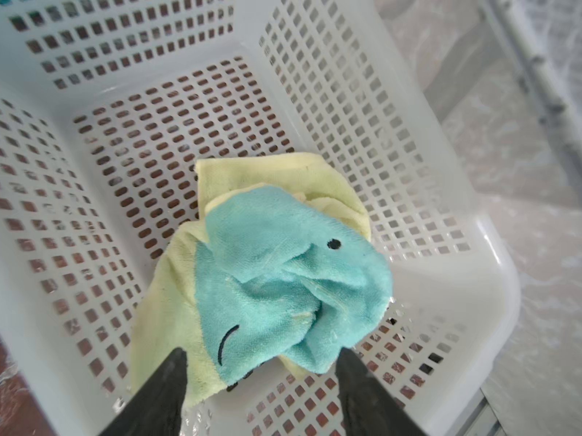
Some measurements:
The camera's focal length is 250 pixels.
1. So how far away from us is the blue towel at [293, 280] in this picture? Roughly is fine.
20cm.
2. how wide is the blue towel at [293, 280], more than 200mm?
Nope.
